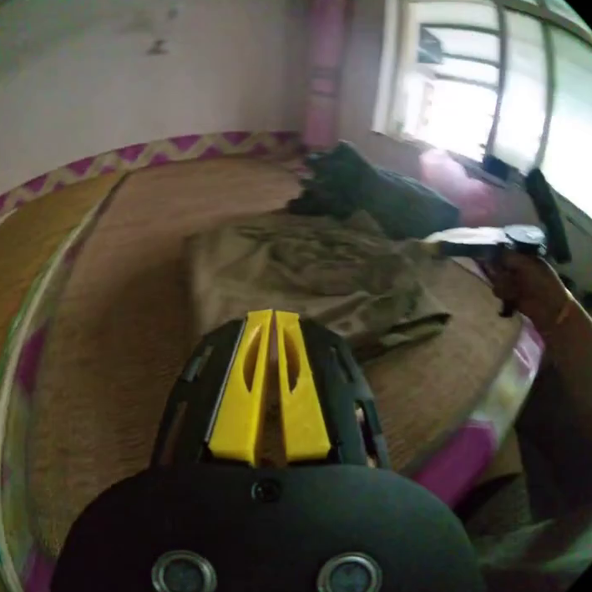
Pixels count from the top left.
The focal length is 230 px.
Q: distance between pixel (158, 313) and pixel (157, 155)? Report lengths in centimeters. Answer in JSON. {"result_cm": 165.5}
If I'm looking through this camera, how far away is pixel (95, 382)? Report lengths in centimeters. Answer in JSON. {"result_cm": 20.0}
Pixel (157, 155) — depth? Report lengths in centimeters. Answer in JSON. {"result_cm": 133.2}
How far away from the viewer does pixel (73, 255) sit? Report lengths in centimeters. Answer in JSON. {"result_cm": 41.1}
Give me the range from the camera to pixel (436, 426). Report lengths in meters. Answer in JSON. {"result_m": 0.228}
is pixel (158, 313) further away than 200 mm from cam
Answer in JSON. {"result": true}
